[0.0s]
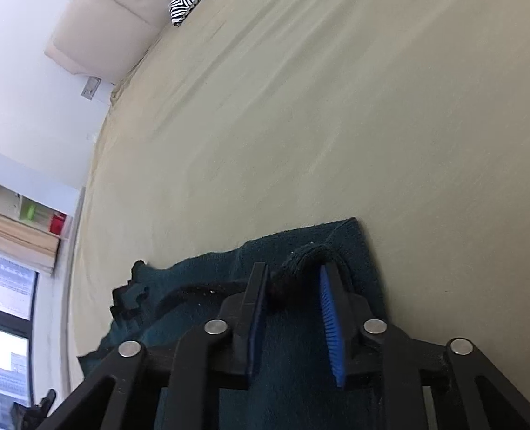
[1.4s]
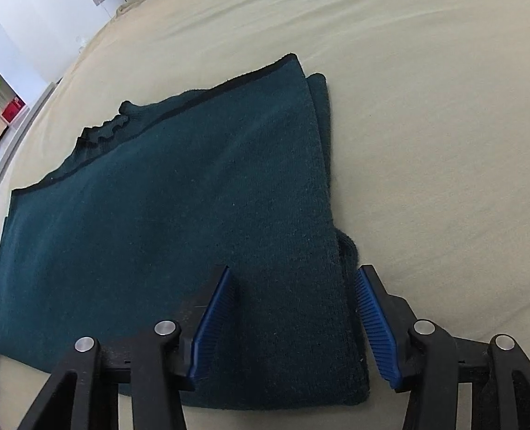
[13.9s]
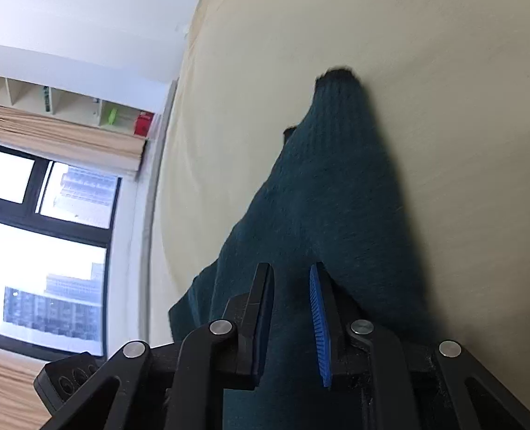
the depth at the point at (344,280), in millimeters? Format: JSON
{"result_mm": 96}
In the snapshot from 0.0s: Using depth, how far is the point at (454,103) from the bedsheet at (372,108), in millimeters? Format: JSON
{"result_mm": 55}
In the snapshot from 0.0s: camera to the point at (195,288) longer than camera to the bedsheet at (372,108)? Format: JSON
{"result": true}
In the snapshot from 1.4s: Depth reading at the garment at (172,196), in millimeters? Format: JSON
{"result_mm": 220}
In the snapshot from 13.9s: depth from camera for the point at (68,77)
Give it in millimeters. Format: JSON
{"result_mm": 1494}
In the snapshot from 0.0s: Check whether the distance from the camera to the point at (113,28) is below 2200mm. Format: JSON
{"result": true}
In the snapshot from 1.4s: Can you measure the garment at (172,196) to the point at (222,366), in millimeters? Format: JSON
{"result_mm": 132}
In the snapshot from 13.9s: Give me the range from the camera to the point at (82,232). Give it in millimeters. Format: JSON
{"result_mm": 2133}
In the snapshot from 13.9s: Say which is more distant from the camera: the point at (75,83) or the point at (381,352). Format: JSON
{"result": "point at (75,83)"}
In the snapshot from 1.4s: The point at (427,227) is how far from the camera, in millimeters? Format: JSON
{"result_mm": 144}
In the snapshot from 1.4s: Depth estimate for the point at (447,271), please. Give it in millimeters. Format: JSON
{"result_mm": 128}
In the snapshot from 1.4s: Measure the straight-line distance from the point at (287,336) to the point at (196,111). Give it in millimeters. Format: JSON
{"result_mm": 223}
